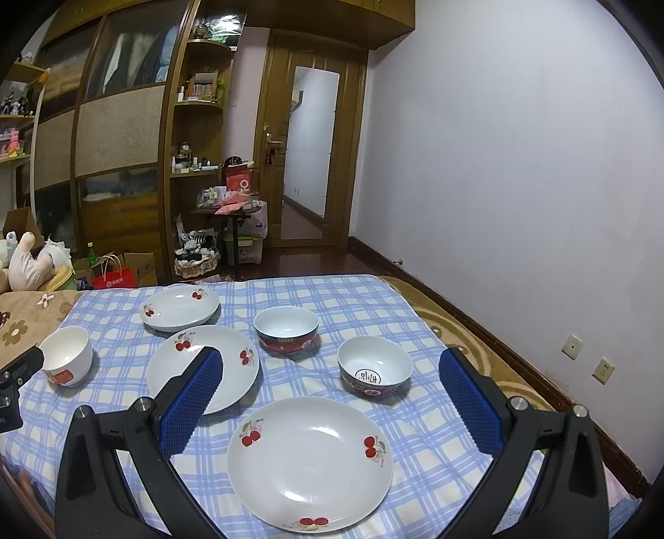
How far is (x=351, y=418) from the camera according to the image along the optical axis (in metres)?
0.291

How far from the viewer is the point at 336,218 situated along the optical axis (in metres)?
2.350

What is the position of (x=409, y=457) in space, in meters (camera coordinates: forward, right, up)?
(0.241, 0.095, -0.220)

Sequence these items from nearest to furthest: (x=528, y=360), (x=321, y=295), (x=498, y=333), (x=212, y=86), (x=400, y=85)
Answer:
(x=321, y=295) < (x=528, y=360) < (x=498, y=333) < (x=212, y=86) < (x=400, y=85)

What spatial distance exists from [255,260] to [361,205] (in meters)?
1.093

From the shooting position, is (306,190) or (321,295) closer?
(321,295)

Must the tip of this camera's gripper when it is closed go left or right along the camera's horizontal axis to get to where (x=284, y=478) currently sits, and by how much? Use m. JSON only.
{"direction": "left", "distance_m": 0.054}

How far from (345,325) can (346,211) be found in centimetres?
198.3

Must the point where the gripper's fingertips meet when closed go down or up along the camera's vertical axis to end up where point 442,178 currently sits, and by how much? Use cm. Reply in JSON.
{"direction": "up", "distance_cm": 61.5}

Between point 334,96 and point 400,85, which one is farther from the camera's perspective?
point 334,96

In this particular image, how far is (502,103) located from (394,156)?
988mm

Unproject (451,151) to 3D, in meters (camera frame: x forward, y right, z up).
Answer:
(1.243, 0.698, 0.713)

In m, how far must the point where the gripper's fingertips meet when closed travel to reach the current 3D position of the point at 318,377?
0.266

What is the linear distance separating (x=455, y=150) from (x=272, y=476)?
157.3 centimetres

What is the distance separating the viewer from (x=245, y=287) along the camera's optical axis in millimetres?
606

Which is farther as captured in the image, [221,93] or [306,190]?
[306,190]

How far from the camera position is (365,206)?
7.274 feet

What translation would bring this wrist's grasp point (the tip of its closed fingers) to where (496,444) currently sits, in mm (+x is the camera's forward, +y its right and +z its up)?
(-77, 49, -15)

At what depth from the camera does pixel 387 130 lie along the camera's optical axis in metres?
1.765

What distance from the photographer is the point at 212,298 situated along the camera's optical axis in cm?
53.3

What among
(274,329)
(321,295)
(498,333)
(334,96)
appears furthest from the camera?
(334,96)

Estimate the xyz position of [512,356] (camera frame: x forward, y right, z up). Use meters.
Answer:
(0.974, 0.886, -0.400)

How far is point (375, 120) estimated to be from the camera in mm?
1888

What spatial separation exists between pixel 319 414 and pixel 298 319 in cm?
19.6

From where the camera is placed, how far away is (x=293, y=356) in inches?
16.33

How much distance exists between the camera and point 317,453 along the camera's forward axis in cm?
25.8

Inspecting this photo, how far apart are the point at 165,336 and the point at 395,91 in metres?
2.111
